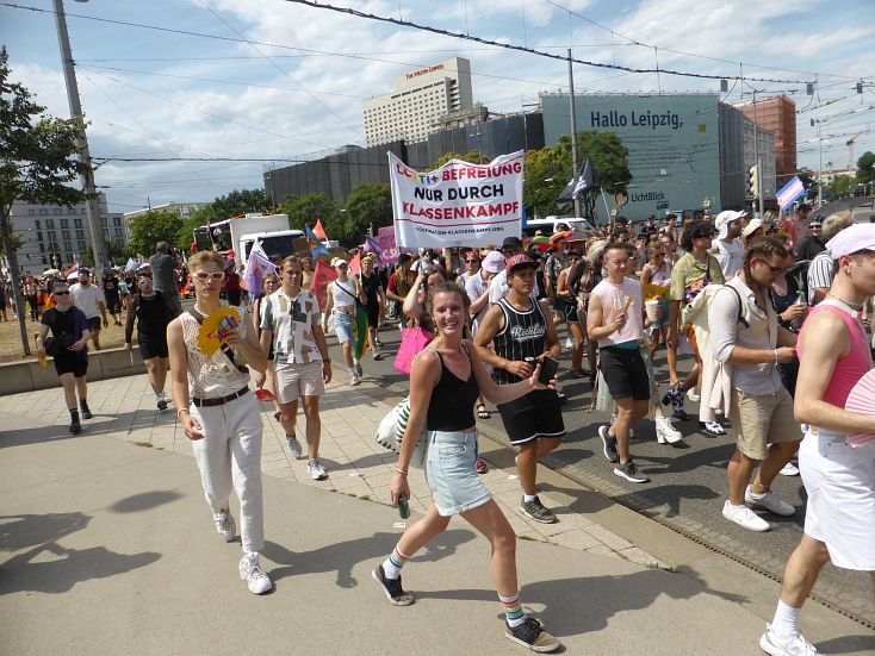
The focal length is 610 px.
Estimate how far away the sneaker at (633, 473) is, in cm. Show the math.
Opposite edges: (615, 464), (648, 481)
Physical span across the view ≈ 27.5 cm
Span in pixels = √((648 - 615)² + (481 - 464)²) = 37 px
Depth = focal length × physical span / span in pixels = 610 × 27.5 / 37 = 453.4 cm
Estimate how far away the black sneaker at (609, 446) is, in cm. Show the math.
Opposite edges: (604, 424), (614, 463)
Physical span across the view ≈ 31.3 cm
Span in pixels = √((614 - 604)² + (463 - 424)²) = 40 px
Depth = focal length × physical span / span in pixels = 610 × 31.3 / 40 = 477.3 cm
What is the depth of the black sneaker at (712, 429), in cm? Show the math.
Opposite edges: (699, 421), (725, 434)
Physical span across the view ≈ 25.3 cm
Span in pixels = √((725 - 699)² + (434 - 421)²) = 29 px
Depth = focal length × physical span / span in pixels = 610 × 25.3 / 29 = 532.2 cm
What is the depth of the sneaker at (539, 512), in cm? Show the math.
Opposite edges: (524, 498), (548, 524)
Physical span across the view ≈ 23.3 cm
Span in pixels = √((548 - 524)² + (524 - 498)²) = 35 px
Depth = focal length × physical span / span in pixels = 610 × 23.3 / 35 = 406.1 cm
